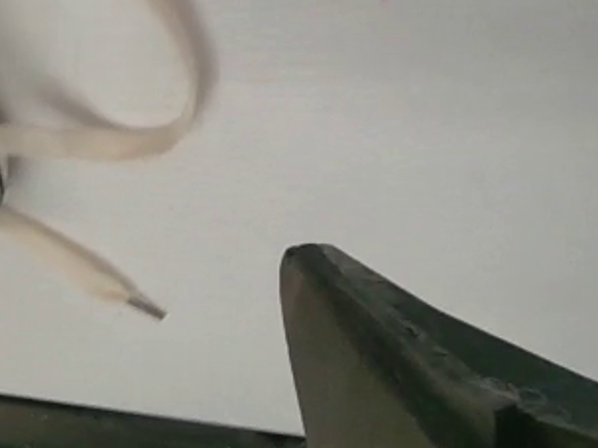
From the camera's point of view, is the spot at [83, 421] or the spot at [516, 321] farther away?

the spot at [83, 421]

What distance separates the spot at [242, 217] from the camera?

approximately 28.2cm

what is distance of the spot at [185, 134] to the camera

approximately 25.9cm

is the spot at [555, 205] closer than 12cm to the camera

no

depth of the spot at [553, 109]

approximately 23.5cm

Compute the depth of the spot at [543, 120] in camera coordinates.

approximately 23.8cm

